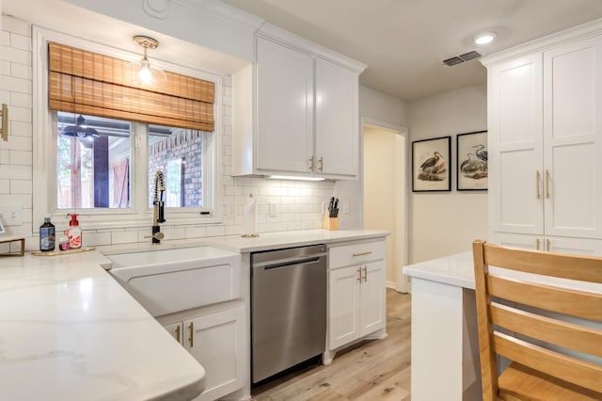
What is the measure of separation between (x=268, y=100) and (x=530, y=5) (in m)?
1.87

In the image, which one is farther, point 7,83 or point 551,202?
point 551,202

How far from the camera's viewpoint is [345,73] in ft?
9.67

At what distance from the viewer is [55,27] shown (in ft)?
5.99

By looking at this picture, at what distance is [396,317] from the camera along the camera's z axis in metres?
3.38

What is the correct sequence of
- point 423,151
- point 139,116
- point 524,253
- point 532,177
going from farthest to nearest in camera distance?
point 423,151 > point 532,177 > point 139,116 > point 524,253

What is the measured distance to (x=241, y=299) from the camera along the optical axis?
1939mm

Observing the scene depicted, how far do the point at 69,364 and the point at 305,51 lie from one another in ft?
8.52

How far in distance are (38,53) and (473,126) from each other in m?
3.87

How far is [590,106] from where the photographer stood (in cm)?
234

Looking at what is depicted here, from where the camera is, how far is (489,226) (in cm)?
284

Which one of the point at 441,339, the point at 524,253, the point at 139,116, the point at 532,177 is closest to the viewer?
the point at 524,253

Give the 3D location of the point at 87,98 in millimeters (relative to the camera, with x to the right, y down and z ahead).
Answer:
(-1290, -618, 1931)

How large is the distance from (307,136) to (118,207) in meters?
1.49

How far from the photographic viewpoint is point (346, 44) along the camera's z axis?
268 cm

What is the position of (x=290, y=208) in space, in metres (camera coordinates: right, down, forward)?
(-0.10, 0.07, 2.95)

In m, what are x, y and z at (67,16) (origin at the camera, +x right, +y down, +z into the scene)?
(-1.26, -0.99, 1.72)

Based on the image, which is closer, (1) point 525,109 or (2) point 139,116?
(2) point 139,116

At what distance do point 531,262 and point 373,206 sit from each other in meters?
3.80

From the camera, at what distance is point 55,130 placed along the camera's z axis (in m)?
1.93

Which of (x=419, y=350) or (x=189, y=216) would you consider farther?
(x=189, y=216)

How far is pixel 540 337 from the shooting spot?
34.8 inches

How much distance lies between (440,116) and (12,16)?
12.8 feet
